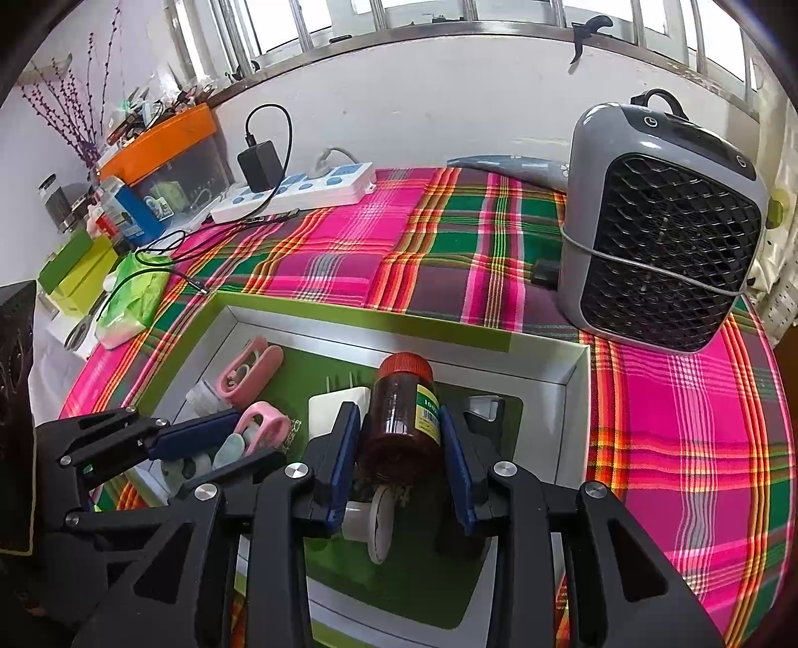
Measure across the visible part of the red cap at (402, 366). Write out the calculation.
Physical span: about 2.2 cm
Edges: (380, 365), (431, 368)
Span in pixels = sqrt((431 - 380)^2 + (368 - 365)^2) = 51 px
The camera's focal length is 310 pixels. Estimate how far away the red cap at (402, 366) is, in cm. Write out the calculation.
Depth = focal length * physical span / span in pixels = 310 * 2.2 / 51 = 13.4 cm
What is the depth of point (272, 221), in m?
0.340
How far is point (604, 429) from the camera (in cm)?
12.3
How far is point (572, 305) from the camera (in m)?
0.149
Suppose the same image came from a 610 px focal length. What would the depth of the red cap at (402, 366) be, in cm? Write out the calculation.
Depth = focal length * physical span / span in pixels = 610 * 2.2 / 51 = 26.3 cm
